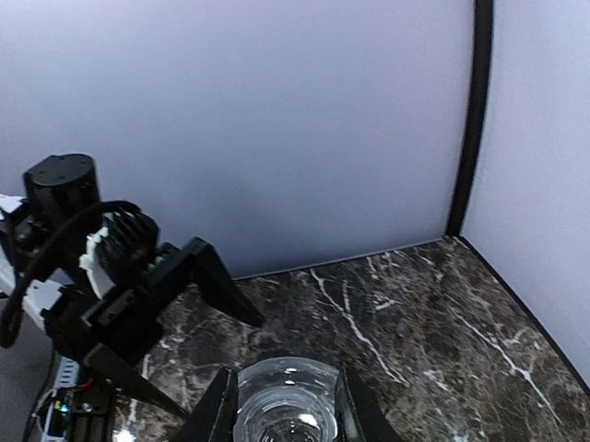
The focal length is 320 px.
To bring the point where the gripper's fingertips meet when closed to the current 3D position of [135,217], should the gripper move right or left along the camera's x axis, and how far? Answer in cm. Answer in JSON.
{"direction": "left", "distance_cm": 8.7}

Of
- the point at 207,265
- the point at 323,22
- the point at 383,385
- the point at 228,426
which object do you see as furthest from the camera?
the point at 323,22

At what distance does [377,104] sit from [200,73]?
30.0 centimetres

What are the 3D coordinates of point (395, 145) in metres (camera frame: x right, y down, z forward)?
(0.204, -0.144, 0.558)

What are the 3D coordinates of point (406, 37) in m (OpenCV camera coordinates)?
(0.205, -0.317, 0.452)

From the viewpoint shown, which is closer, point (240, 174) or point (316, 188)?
point (240, 174)

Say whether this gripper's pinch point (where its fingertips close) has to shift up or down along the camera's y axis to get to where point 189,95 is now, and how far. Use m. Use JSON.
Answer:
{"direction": "up", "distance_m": 0.246}

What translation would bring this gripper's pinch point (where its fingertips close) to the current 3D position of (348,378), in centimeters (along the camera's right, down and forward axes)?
(1.8, -0.6, -1.0)

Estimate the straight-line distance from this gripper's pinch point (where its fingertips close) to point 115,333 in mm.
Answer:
166

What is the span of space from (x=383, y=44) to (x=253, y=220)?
39.1cm

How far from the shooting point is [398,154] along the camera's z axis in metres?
0.57

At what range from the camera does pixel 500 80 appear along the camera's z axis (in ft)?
1.53

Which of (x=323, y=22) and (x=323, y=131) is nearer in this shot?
(x=323, y=22)

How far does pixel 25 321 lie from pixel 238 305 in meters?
0.59

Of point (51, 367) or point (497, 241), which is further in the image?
point (497, 241)

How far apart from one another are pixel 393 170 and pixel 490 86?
0.902ft

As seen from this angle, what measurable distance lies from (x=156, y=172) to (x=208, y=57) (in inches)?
8.12

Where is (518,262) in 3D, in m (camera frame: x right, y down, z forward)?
(0.453, 0.080, 0.499)

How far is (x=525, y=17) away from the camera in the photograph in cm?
35.1

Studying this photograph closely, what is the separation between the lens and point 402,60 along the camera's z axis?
1.555 ft

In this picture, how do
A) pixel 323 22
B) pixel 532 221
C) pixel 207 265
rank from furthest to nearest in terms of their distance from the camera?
pixel 532 221 → pixel 323 22 → pixel 207 265

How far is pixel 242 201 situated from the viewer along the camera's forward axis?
55.6cm

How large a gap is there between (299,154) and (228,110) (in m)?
0.14

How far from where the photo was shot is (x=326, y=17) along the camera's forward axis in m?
0.42

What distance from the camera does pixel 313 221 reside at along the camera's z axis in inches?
23.97

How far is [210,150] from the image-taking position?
1.627 feet

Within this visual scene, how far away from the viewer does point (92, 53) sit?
14.56 inches
